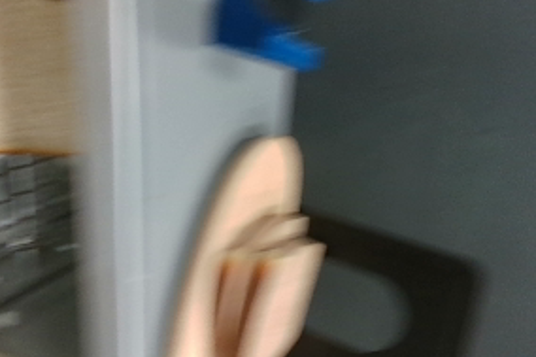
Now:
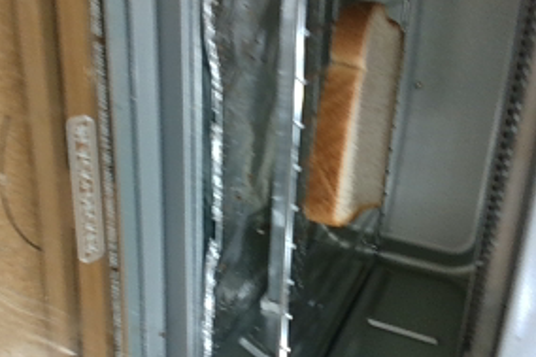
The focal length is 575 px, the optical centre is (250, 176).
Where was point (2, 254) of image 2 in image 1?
out of view
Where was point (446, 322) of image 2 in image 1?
hidden
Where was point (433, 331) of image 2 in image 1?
hidden
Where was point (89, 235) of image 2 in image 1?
out of view
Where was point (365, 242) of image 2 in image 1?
hidden
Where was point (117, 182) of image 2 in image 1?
out of view
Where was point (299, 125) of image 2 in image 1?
out of view
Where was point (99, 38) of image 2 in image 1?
out of view
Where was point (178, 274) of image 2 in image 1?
out of view
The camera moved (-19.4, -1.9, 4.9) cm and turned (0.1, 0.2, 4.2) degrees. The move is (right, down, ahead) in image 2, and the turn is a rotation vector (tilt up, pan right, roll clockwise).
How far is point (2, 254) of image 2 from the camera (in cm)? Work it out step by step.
Same point in image 1: out of view, so can't triangulate
Estimated depth ≈ 27.8 cm
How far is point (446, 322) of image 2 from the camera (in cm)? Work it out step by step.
Same point in image 1: hidden, so can't triangulate
Estimated depth ≈ 39.5 cm
